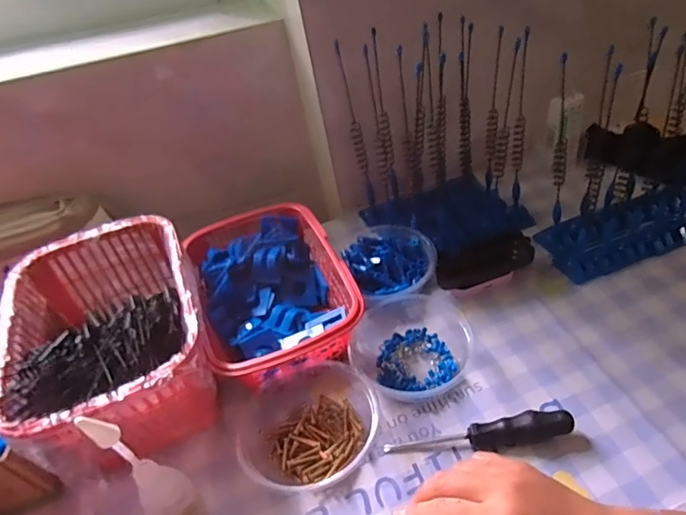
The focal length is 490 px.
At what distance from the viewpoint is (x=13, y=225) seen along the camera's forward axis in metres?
0.61

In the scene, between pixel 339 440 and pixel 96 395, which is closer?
pixel 96 395

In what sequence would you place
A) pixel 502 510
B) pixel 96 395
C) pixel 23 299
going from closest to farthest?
pixel 502 510 → pixel 96 395 → pixel 23 299

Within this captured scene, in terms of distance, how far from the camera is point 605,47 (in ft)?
1.95

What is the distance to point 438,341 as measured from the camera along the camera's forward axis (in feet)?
1.56

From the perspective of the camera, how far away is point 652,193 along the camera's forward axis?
542mm

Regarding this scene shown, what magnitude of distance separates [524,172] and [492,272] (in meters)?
0.21

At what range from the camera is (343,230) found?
65.3 cm

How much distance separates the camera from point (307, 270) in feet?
1.85

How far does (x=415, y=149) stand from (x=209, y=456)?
39.6 cm

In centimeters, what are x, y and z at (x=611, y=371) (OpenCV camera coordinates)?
(25.3, 10.7, 42.7)

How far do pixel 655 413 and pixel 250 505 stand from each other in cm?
35.4

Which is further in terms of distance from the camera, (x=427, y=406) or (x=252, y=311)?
(x=252, y=311)

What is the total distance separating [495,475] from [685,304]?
324 millimetres

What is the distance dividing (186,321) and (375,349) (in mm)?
180

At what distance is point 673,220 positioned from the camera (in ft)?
1.73

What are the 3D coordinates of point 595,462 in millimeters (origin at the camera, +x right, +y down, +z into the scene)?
(206, 167, 368)

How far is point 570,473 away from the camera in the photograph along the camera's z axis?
0.36 metres

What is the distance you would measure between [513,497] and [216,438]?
27.5 centimetres

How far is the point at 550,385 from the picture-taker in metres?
0.43

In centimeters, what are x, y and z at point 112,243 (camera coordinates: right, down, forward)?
(-23.4, -1.4, 54.0)

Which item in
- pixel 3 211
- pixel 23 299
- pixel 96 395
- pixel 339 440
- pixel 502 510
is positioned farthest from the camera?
pixel 3 211
